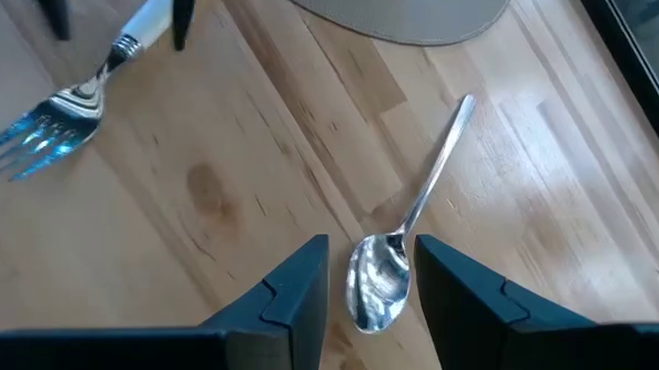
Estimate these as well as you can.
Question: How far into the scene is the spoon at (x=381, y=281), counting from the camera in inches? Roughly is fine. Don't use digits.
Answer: Eight inches.

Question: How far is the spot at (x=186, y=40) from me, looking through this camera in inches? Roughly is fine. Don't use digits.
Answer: Eight inches.

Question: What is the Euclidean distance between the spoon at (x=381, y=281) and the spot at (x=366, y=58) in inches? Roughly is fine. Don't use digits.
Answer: Six inches.

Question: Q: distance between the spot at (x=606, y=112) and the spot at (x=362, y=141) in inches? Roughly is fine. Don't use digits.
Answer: Twelve inches.

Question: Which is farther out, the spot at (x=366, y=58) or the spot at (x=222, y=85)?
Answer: The spot at (x=366, y=58).

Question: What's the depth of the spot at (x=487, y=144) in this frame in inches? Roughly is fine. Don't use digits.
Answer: Eleven inches.

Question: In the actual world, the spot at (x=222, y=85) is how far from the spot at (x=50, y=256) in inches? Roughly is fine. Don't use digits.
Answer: Five inches.

